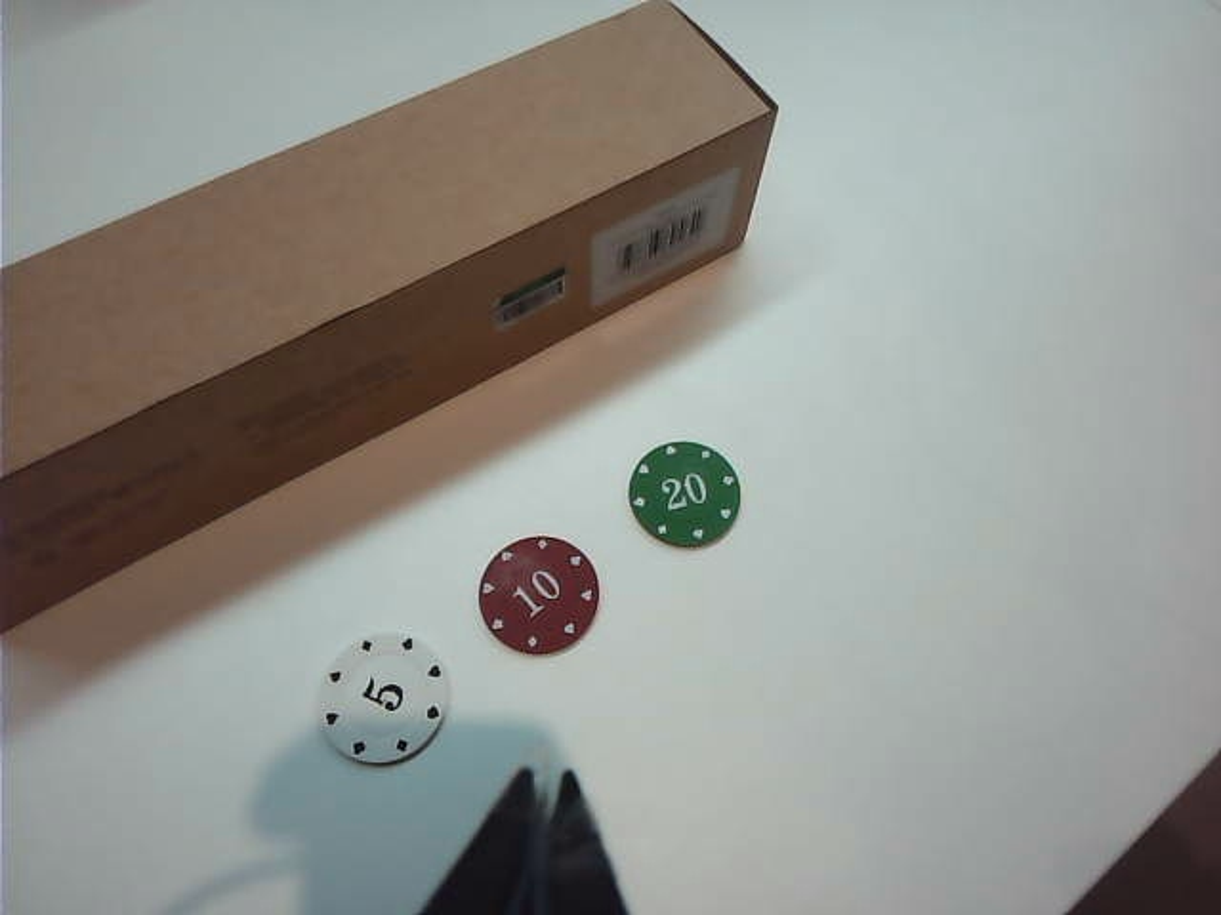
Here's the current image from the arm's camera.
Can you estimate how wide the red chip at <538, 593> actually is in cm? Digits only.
4.0
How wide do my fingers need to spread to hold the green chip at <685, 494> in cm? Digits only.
3.8
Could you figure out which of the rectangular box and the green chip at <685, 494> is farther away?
green chip
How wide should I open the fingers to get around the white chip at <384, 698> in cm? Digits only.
3.8
